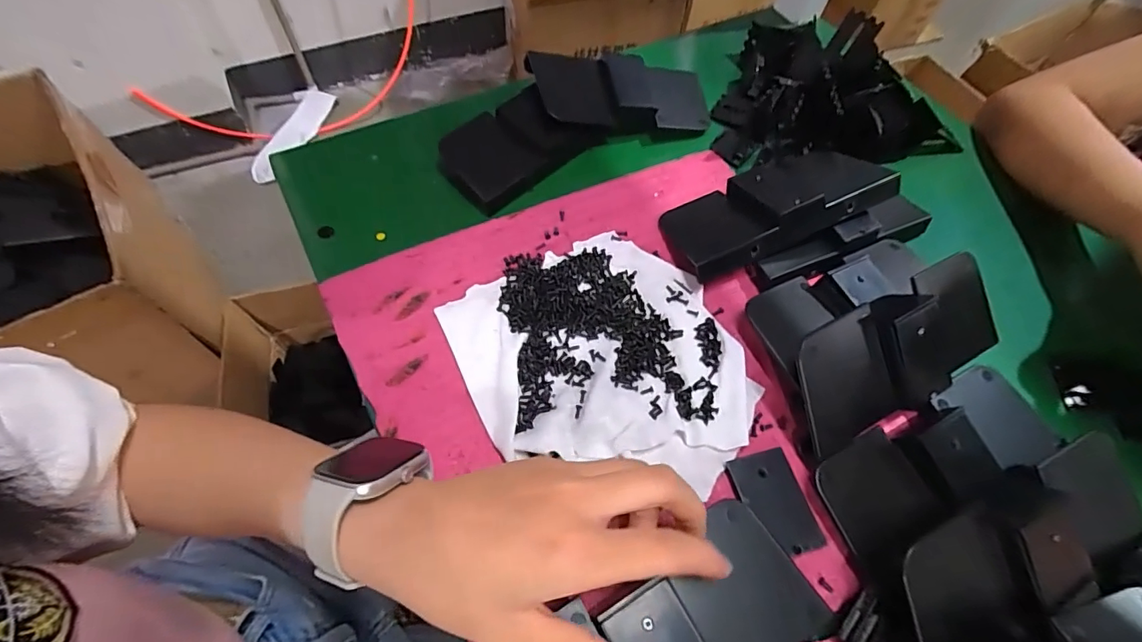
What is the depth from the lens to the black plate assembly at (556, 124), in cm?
41.9
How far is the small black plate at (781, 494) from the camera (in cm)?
27.7
